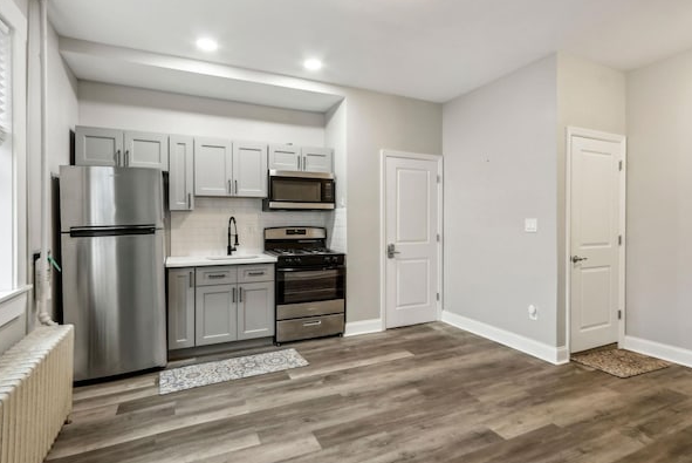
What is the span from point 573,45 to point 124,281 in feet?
13.9

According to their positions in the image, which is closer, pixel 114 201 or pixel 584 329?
pixel 114 201

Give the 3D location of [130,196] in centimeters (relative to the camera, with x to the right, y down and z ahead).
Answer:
(-173, -28, 279)

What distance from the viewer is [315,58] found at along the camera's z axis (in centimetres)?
323

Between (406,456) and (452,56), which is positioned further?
(452,56)

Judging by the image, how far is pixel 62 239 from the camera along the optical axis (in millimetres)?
2608

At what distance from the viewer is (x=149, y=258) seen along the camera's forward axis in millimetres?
2889

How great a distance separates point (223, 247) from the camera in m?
3.93

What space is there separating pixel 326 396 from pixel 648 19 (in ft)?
12.1

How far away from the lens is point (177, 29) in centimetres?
273

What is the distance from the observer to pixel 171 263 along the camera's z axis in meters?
3.22

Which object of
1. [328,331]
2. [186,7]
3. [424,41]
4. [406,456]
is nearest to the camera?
[406,456]

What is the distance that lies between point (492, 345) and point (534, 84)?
2.60 meters

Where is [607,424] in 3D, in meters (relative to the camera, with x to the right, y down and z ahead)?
(1.64, 1.22, 2.27)

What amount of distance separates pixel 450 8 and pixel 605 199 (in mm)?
2451

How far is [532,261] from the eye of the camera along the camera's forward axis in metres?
3.42

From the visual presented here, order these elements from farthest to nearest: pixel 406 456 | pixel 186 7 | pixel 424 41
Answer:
1. pixel 424 41
2. pixel 186 7
3. pixel 406 456

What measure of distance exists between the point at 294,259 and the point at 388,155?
165 cm

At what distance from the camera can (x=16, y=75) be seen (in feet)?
6.85

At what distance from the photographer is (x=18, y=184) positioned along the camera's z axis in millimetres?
2078

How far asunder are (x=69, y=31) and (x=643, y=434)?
4.91 meters

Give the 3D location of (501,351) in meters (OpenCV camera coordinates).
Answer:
(1.53, 1.18, 3.52)

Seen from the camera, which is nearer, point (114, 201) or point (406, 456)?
point (406, 456)
